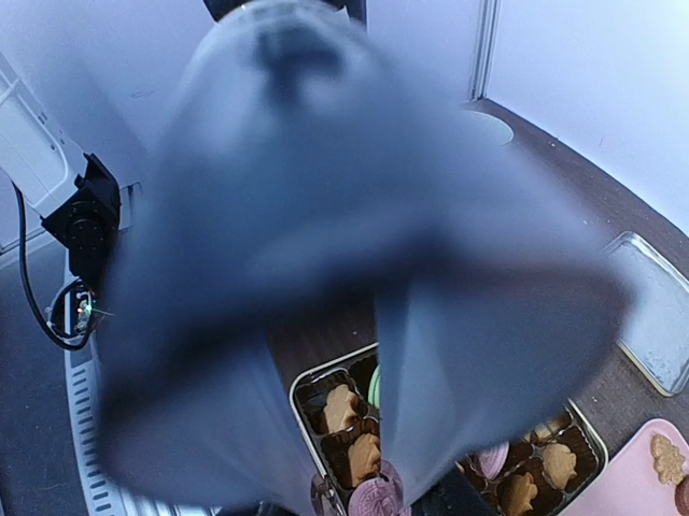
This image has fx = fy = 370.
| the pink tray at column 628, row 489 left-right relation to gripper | right |
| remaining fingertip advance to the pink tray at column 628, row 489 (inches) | 1.8 |
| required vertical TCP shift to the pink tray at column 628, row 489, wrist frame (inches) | down: 7.2 |
